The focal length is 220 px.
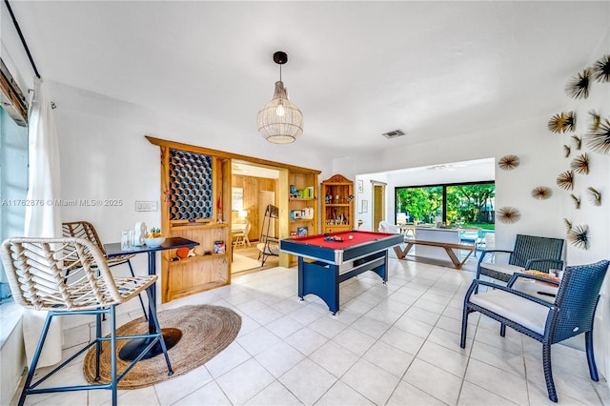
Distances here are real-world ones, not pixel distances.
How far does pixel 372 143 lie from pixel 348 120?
1.43m

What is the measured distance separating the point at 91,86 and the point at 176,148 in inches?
42.4

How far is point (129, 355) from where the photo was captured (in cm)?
204

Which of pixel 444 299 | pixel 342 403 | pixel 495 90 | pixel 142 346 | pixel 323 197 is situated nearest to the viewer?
pixel 342 403

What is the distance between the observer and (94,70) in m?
2.19

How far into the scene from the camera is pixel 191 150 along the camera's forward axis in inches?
134

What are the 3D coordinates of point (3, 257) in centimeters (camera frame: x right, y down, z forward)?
(-162, 29, 117)

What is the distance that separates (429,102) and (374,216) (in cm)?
543

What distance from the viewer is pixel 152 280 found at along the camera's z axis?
179 cm

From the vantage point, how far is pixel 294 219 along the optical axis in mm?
5117

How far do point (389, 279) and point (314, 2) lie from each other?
4.09 meters

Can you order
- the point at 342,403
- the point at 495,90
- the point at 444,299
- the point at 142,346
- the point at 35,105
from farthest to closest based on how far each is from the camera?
the point at 444,299 → the point at 495,90 → the point at 142,346 → the point at 35,105 → the point at 342,403

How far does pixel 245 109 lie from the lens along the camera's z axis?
309 cm

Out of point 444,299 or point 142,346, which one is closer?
point 142,346

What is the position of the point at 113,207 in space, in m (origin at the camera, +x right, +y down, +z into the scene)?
(-2.49, 0.06, 2.84)

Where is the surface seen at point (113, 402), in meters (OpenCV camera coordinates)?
(-1.20, 1.25, 1.37)

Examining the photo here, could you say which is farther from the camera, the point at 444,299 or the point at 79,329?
the point at 444,299

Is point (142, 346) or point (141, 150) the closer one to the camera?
point (142, 346)

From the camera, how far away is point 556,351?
2.11 m

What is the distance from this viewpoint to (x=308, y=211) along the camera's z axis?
544 cm

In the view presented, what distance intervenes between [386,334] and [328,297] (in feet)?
2.59

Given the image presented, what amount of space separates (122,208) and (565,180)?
5620 mm

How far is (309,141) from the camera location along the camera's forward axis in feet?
15.4
